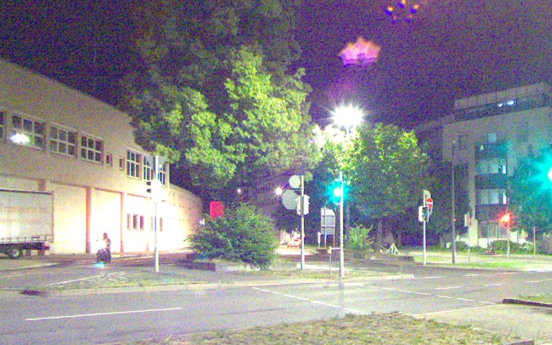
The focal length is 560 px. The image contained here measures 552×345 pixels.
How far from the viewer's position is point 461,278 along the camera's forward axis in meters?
19.7

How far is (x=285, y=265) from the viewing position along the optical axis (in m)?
25.1

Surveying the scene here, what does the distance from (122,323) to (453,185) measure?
2760 inches

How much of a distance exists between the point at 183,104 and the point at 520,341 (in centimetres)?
1799

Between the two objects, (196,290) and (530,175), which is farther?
(530,175)

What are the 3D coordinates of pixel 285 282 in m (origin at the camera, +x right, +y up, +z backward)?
(0.29, -3.14, -16.58)

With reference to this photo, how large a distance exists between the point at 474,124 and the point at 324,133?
105ft

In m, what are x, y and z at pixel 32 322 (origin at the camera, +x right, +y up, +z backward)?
(-3.73, -2.21, -8.37)

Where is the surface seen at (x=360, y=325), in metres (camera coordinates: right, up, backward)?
(1.18, -2.05, -7.73)

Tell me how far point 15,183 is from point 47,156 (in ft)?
11.0

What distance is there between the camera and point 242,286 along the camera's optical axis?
14.9 m

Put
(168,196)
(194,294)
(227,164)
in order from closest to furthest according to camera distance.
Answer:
(194,294) → (227,164) → (168,196)

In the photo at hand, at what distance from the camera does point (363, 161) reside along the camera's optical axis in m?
39.3

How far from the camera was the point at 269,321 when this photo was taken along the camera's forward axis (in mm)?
7991

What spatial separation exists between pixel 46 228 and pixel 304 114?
16697 millimetres

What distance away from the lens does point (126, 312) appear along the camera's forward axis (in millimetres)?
9563

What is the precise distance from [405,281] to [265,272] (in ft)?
18.0

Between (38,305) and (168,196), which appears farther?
(168,196)

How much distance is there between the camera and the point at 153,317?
916cm

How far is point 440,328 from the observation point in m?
7.80

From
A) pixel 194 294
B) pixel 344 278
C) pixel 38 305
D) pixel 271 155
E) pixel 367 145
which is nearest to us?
pixel 38 305

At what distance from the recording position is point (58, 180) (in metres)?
39.8

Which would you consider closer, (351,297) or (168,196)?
(351,297)
